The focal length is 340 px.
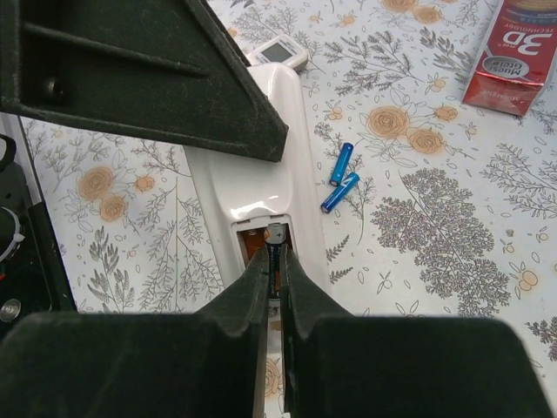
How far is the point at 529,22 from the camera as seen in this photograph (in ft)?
1.024

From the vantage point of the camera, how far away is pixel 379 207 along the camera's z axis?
29.7cm

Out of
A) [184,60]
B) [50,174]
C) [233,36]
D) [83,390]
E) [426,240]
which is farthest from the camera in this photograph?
[233,36]

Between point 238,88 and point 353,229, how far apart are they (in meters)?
0.204

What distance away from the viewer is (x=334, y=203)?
29.6 centimetres

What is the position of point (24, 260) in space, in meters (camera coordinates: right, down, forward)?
(-0.240, 0.045, 0.320)

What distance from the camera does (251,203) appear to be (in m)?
0.132

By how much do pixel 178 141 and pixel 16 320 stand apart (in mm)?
295

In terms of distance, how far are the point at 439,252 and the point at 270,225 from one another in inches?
7.54

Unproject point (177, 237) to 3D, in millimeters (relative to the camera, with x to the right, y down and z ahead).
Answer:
(-92, 22, 312)

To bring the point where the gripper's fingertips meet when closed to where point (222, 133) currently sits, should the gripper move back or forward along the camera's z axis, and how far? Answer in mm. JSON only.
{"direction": "back", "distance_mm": 35}

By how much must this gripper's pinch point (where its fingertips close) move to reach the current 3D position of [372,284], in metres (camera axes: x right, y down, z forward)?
(0.075, 0.037, 0.121)

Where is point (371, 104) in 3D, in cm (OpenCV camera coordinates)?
(9.3, -11.0, 34.5)

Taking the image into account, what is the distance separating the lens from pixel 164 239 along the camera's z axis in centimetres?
31.3

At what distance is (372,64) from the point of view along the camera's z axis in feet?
1.204

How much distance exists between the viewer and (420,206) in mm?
291

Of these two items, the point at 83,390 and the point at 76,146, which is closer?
the point at 83,390

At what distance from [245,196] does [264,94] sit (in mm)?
38

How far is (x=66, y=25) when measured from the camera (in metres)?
0.098

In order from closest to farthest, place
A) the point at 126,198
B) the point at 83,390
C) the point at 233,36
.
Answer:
the point at 83,390 → the point at 126,198 → the point at 233,36

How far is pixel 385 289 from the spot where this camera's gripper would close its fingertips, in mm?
151

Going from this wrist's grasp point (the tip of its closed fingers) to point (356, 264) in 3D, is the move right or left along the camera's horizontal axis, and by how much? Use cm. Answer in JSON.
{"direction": "right", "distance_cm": 6.4}

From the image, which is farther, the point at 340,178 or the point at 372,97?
the point at 372,97

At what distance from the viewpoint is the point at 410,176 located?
305 mm

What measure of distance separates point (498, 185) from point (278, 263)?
24.5cm

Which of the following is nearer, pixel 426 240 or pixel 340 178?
pixel 426 240
